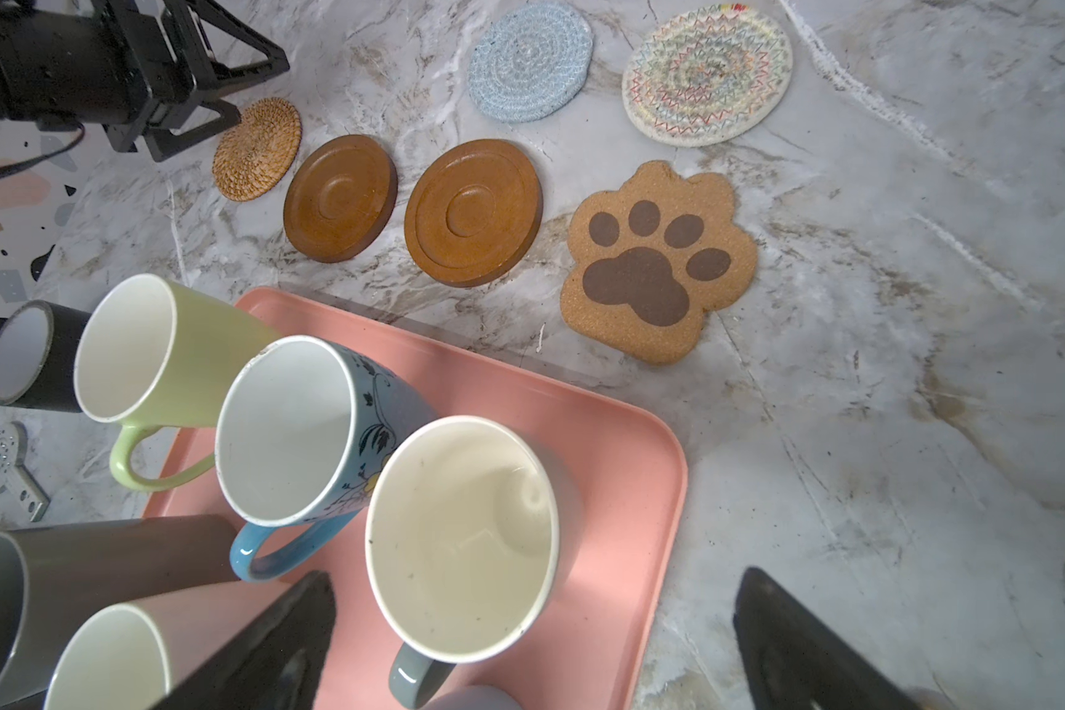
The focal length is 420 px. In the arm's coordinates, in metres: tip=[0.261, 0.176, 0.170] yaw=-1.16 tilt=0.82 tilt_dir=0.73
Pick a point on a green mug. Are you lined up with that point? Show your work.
Green mug: pixel (184, 341)
Going straight down, the gripper lands at: (616, 531)
Gap right in the picture ≈ -0.222 m
Gap up in the picture ≈ 0.097 m
Picture right, in the arm's axes = (cos(yaw), sin(yaw)) = (cos(-1.16), sin(-1.16)) = (0.399, -0.917)
Picture up, in the arm's axes = (-sin(yaw), cos(yaw)) = (0.917, 0.399)
Move = gap right × picture right + gap up × picture up = -0.222 × (0.399, -0.917) + 0.097 × (0.917, 0.399) = (0.000, 0.242) m
New position = tip + move = (0.261, 0.176) + (0.000, 0.242) = (0.261, 0.418) m
Length of the move = √(0.000² + 0.242²) = 0.242 m
Lined up (within 0.02 m)? 0.242 ≥ 0.02, so no
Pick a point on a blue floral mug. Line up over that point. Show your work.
Blue floral mug: pixel (319, 413)
Going straight down, the gripper lands at: (616, 531)
Gap right in the picture ≈ -0.165 m
Gap up in the picture ≈ 0.063 m
Picture right, in the arm's axes = (cos(yaw), sin(yaw)) = (cos(-1.16), sin(-1.16)) = (0.399, -0.917)
Picture up, in the arm's axes = (-sin(yaw), cos(yaw)) = (0.917, 0.399)
Move = gap right × picture right + gap up × picture up = -0.165 × (0.399, -0.917) + 0.063 × (0.917, 0.399) = (-0.008, 0.176) m
New position = tip + move = (0.261, 0.176) + (-0.008, 0.176) = (0.253, 0.352) m
Length of the move = √((-0.008)² + 0.176²) = 0.176 m
Already lined up (within 0.02 m)? 0.176 ≥ 0.02, so no
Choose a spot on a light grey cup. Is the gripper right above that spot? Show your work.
Light grey cup: pixel (98, 567)
Going straight down, the gripper lands at: (616, 531)
Gap right in the picture ≈ -0.278 m
Gap up in the picture ≈ -0.016 m
Picture right, in the arm's axes = (cos(yaw), sin(yaw)) = (cos(-1.16), sin(-1.16)) = (0.399, -0.917)
Picture up, in the arm's axes = (-sin(yaw), cos(yaw)) = (0.917, 0.399)
Move = gap right × picture right + gap up × picture up = -0.278 × (0.399, -0.917) + (-0.016) × (0.917, 0.399) = (-0.126, 0.249) m
New position = tip + move = (0.261, 0.176) + (-0.126, 0.249) = (0.135, 0.425) m
Length of the move = √((-0.126)² + 0.249²) = 0.279 m
Lined up (within 0.02 m)? 0.279 ≥ 0.02, so no
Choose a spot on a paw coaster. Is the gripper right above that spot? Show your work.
Paw coaster: pixel (664, 257)
Going straight down, the gripper lands at: (616, 531)
Gap right in the picture ≈ 0.039 m
Gap up in the picture ≈ 0.151 m
Picture right, in the arm's axes = (cos(yaw), sin(yaw)) = (cos(-1.16), sin(-1.16)) = (0.399, -0.917)
Picture up, in the arm's axes = (-sin(yaw), cos(yaw)) = (0.917, 0.399)
Move = gap right × picture right + gap up × picture up = 0.039 × (0.399, -0.917) + 0.151 × (0.917, 0.399) = (0.154, 0.024) m
New position = tip + move = (0.261, 0.176) + (0.154, 0.024) = (0.415, 0.200) m
Length of the move = √(0.154² + 0.024²) = 0.156 m
Lined up (within 0.02 m)? 0.156 ≥ 0.02, so no
